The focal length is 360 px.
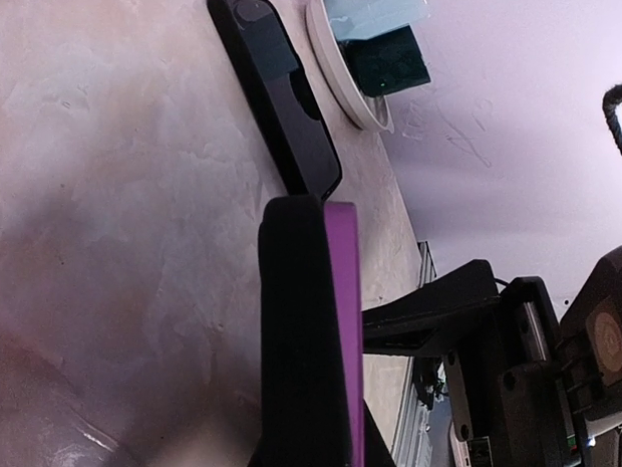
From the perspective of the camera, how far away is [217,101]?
0.167 metres

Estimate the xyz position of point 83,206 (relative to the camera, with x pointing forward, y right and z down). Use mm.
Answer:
(93, -70, -8)

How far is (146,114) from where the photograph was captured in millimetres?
123

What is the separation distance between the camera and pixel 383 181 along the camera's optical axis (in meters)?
0.437

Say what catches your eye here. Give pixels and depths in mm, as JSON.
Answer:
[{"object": "black phone case", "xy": [277, 90], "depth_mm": 202}, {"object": "white plate", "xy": [332, 65], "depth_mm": 313}]

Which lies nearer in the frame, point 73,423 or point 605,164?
point 73,423

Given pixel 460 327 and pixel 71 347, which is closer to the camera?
pixel 71 347

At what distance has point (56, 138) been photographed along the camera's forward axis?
8.7 centimetres

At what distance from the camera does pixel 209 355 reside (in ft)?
0.413

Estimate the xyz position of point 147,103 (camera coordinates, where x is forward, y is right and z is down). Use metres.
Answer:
(0.125, -0.065, -0.052)

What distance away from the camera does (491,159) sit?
0.523m

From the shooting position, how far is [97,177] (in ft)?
0.326

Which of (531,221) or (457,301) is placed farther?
(531,221)

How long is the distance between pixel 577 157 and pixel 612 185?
93mm

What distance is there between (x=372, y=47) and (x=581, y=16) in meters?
0.371

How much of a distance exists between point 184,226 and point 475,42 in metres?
0.527

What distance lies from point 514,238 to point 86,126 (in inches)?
25.45

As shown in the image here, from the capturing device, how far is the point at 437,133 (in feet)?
1.755
